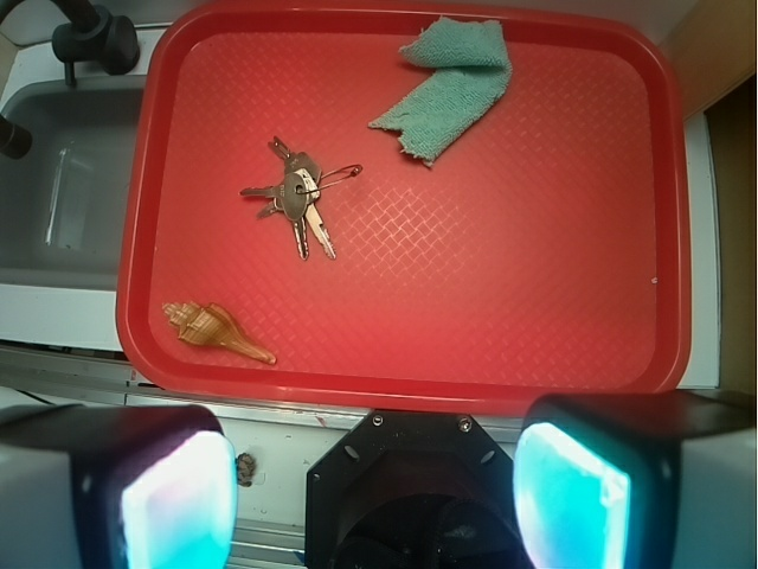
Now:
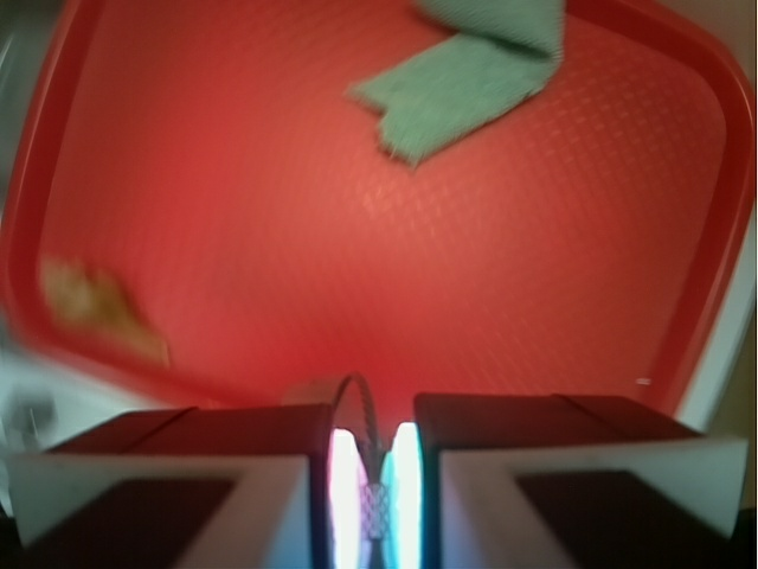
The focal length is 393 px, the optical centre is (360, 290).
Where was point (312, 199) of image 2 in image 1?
[362, 204]
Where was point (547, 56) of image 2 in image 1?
[502, 69]
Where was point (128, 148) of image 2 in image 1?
[215, 199]
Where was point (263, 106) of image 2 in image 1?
[312, 148]
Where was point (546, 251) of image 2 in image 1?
[544, 201]
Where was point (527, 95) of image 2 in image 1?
[496, 98]
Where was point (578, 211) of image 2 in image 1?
[557, 168]
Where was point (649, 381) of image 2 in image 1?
[656, 279]
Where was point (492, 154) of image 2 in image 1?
[483, 144]
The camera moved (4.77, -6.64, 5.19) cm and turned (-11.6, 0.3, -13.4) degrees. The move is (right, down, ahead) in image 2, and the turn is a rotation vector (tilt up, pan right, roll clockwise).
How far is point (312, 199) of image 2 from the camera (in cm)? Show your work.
Match in image 1: (362, 204)
Lens distortion: small
Corrected for the turn = (362, 204) rotated by (11.6, -0.3, 13.4) degrees = (391, 119)
Disparity in y = 119 - 199 = -80 px
Pixels from centre = 119 - 290 = -171 px
Depth = (focal length · move down - pixels from centre · move ahead) / disparity = (393 · (-6.64) - (-171) · 5.19) / (-80) = (-2609.52 - (-887.49)) / (-80) = -1722.03 / (-80) = 21.5 cm
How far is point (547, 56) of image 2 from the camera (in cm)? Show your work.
Match in image 1: (502, 69)
Lens distortion: too large to triangulate
Estimated depth ≈ 19.1 cm
